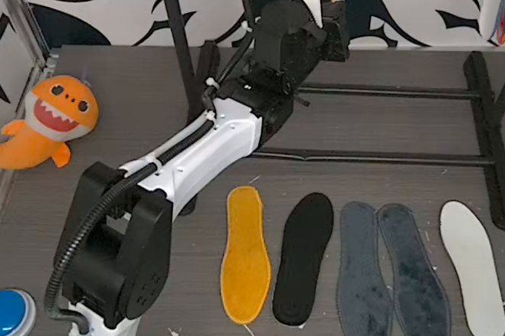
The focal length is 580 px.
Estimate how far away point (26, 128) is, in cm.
102.7
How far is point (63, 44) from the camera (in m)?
1.247
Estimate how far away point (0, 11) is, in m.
1.141
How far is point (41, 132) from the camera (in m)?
1.024
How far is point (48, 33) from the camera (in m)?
1.249
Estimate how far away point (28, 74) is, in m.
1.257
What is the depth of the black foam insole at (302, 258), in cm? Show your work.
Endpoints: (291, 326), (314, 189)
Actual size ≈ 23.5 cm
Size in the image = √((314 − 291)² + (326 − 189)²) = 139 px
Distance from the camera = focal length × actual size ÷ size in the image = 580 × 23.5 ÷ 139 = 98.1 cm
